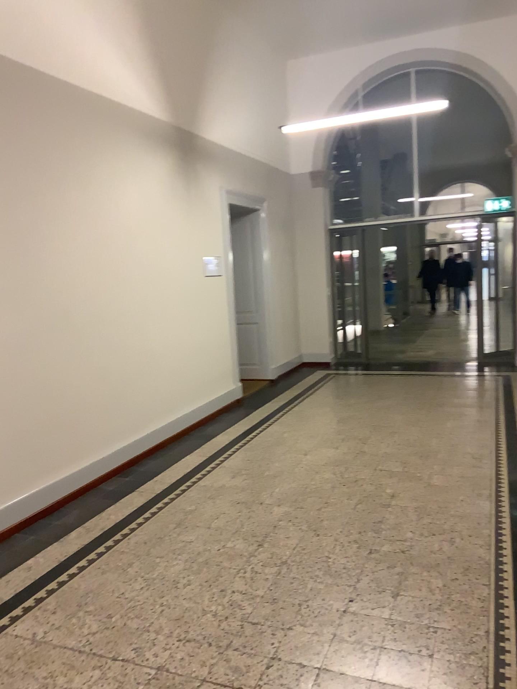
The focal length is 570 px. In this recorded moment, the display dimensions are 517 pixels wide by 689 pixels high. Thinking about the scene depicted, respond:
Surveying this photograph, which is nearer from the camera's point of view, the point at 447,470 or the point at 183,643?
the point at 183,643

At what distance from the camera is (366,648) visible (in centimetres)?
229

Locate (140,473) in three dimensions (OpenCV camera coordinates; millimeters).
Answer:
(-918, 1071, 4473)

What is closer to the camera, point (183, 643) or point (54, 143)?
point (183, 643)

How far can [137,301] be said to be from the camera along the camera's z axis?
4.88 m

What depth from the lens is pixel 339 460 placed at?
14.8 feet

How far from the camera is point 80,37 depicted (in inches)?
168

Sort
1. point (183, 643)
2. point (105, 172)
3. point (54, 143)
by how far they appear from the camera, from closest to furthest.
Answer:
1. point (183, 643)
2. point (54, 143)
3. point (105, 172)

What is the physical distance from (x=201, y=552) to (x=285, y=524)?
1.82ft

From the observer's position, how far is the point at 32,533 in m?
3.49

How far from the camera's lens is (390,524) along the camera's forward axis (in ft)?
11.0

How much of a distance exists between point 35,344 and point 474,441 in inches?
136

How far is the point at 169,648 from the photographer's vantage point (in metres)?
2.37

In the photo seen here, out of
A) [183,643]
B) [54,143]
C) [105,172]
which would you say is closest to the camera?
[183,643]

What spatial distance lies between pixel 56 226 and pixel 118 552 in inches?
87.3

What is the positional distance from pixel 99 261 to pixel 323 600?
2.97 meters

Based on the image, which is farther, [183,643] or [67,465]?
[67,465]

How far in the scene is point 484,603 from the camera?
2551mm

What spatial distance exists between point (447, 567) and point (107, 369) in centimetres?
284

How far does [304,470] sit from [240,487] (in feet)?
1.78

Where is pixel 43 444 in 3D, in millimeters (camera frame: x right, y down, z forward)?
(-1445, 723, 3854)

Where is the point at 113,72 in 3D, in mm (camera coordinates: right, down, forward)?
(-1170, -2144, 4633)

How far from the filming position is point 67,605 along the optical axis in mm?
2709
